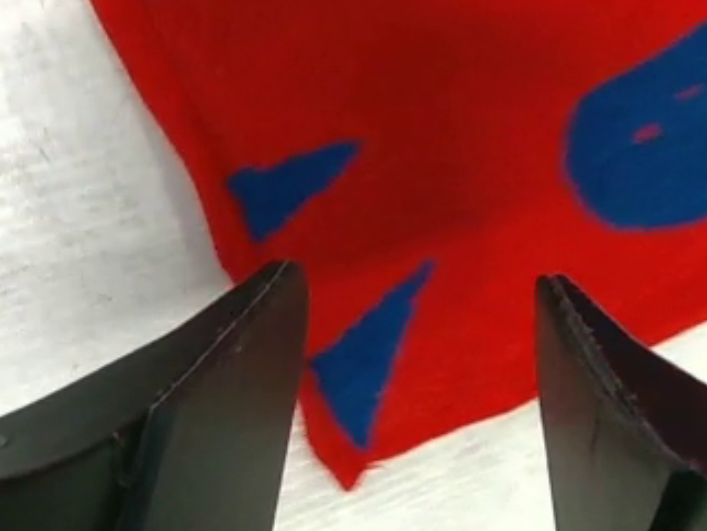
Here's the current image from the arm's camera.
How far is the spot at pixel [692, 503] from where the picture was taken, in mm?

54 mm

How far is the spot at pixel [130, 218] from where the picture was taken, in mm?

162 mm

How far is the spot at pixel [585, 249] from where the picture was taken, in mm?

188 mm

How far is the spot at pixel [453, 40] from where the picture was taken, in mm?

155 mm

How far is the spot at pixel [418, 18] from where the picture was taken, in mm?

152 mm

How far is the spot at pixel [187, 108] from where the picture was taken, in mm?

152 mm

